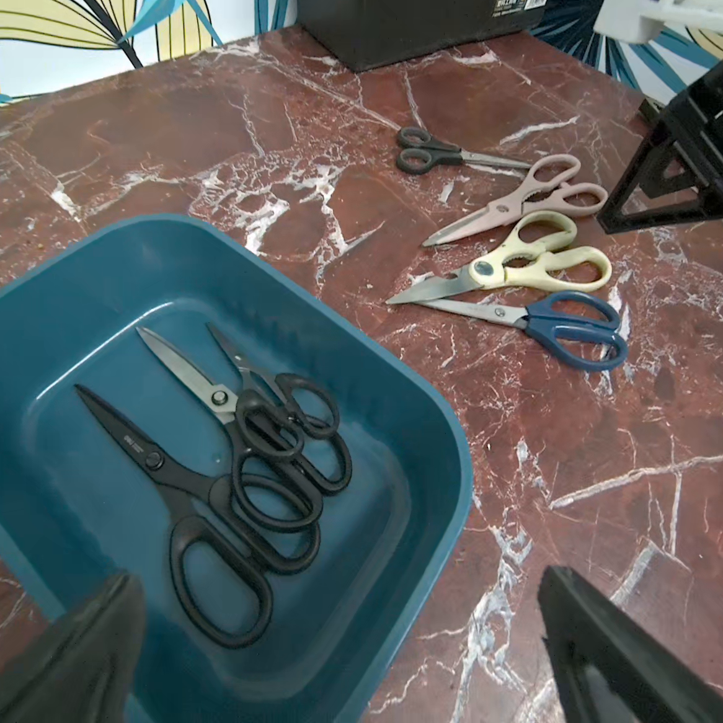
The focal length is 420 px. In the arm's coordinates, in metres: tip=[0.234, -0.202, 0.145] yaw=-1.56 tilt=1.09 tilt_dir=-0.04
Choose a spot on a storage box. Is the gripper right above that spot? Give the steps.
Storage box: at (17, 339)
Where the gripper would land: (314, 627)
Offset right in the image ≈ -0.171 m
Offset up in the image ≈ 0.123 m
Image right, in the arm's axes = (cos(yaw), sin(yaw)) = (cos(-1.56), sin(-1.56)) = (0.011, -1.000)
Image up, in the arm's axes = (-sin(yaw), cos(yaw)) = (1.000, 0.011)
Move = offset right × image right + offset up × image up = -0.171 × (0.011, -1.000) + 0.123 × (1.000, 0.011) = (0.121, 0.172) m
New position = tip + move = (0.234, -0.202) + (0.121, 0.172) = (0.355, -0.030) m
Distance to move = √(0.121² + 0.172²) = 0.210 m
Lined up (within 0.02 m)? 0.210 ≥ 0.02, so no
